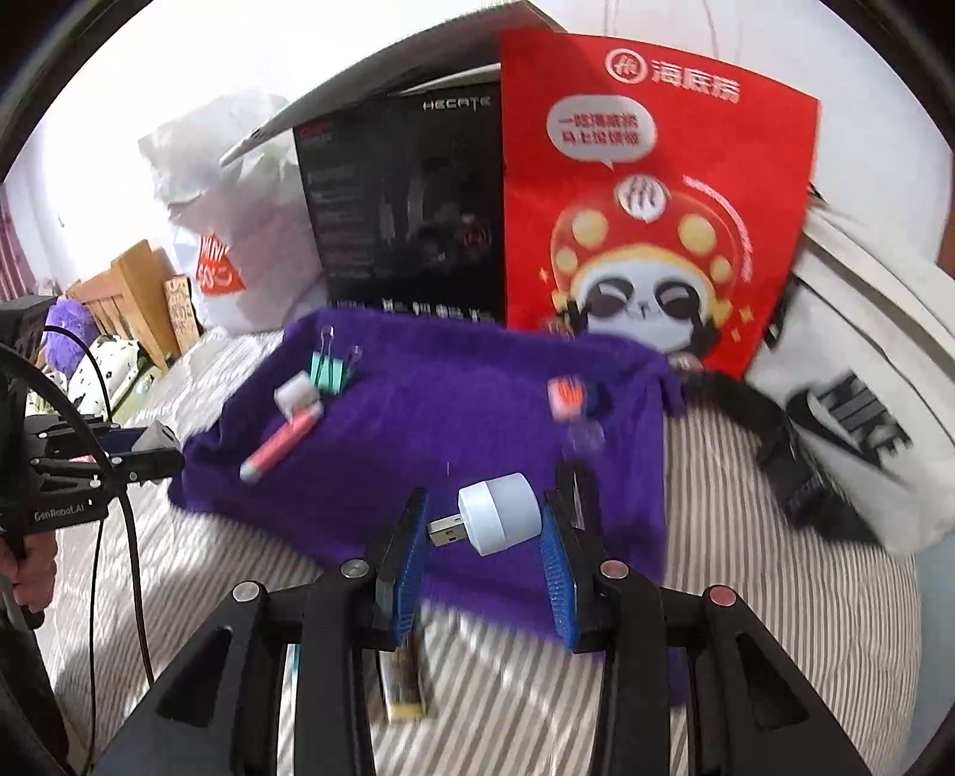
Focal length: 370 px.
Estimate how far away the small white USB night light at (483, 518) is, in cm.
11.5
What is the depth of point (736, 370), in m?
0.270
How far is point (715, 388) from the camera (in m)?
0.262
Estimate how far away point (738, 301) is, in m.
0.229
